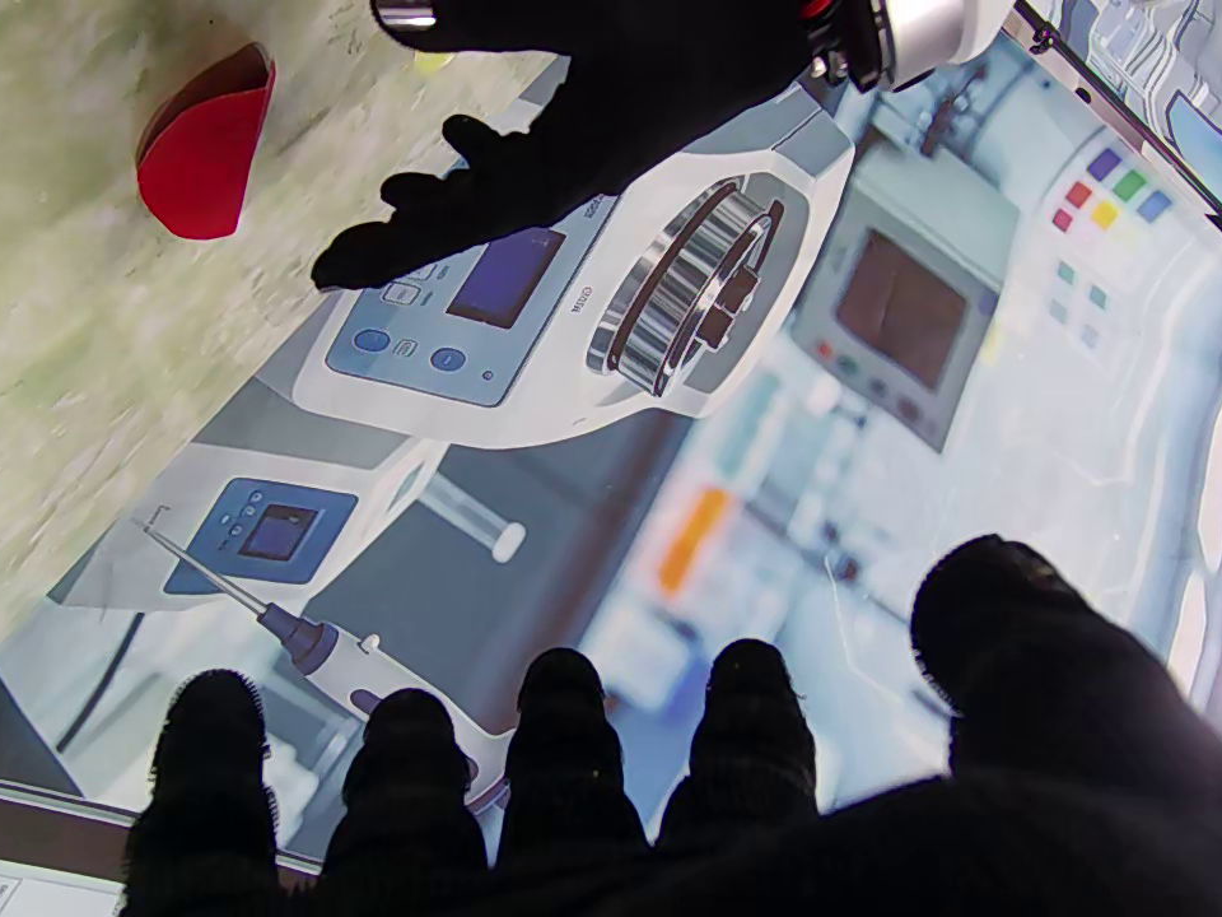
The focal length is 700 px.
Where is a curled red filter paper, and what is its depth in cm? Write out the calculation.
Pixel: (203, 147)
Opposite edges: (175, 235), (220, 60)
Size in the image = √((220 - 175)² + (235 - 60)²) = 181 px
Actual size ≈ 6.9 cm
Distance = focal length × actual size / size in the image = 700 × 6.9 / 181 = 26.7 cm
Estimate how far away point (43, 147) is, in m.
0.20
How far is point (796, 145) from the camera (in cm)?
87.6
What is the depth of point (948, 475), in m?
0.80
